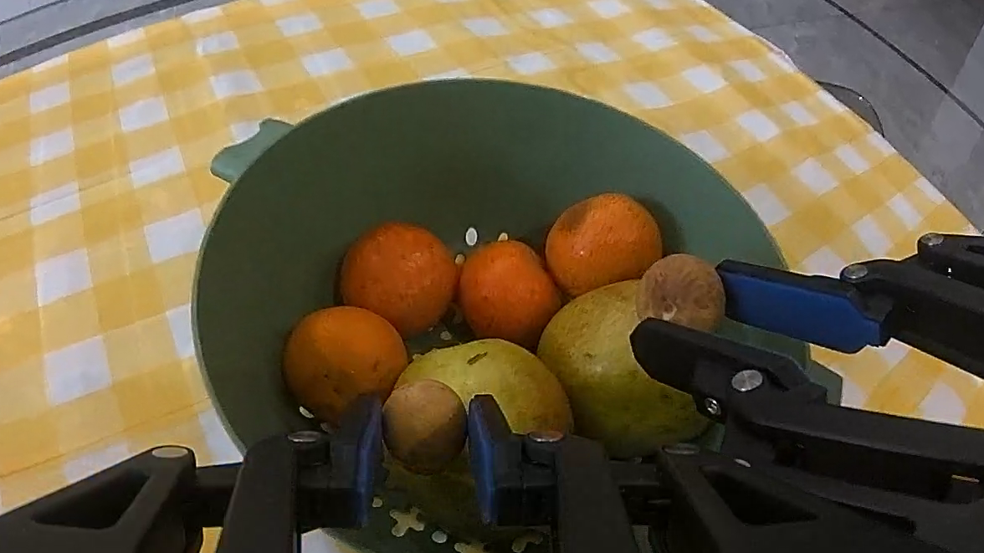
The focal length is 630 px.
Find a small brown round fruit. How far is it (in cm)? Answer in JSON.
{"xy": [424, 427], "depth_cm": 14.1}
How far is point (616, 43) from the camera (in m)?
0.437
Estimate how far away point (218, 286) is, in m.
0.181
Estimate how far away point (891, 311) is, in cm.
12.2
